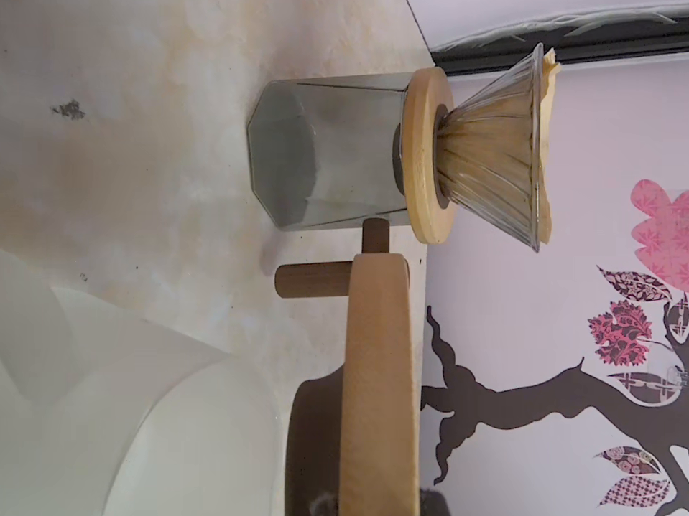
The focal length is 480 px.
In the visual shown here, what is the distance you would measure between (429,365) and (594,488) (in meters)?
0.275

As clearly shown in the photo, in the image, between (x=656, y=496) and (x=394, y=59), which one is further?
(x=656, y=496)

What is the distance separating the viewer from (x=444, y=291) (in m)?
0.760

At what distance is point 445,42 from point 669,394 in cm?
58.6

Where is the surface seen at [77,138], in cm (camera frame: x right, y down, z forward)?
(-10.1, -4.3, 18.9)

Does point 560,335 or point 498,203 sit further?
point 560,335

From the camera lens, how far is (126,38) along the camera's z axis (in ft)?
0.684

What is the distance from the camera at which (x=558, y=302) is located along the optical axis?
69.1cm

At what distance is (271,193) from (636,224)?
58.7 cm

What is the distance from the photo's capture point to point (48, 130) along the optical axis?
0.179 m

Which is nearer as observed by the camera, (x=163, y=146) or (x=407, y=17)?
(x=163, y=146)

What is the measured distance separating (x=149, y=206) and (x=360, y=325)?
0.166 m

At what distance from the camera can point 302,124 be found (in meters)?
0.279

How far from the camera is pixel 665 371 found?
63.0 centimetres

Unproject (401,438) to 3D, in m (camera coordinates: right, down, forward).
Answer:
(0.009, 0.026, 0.076)

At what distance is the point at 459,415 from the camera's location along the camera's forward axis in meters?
0.735

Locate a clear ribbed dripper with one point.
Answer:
[494, 149]

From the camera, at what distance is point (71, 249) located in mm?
188
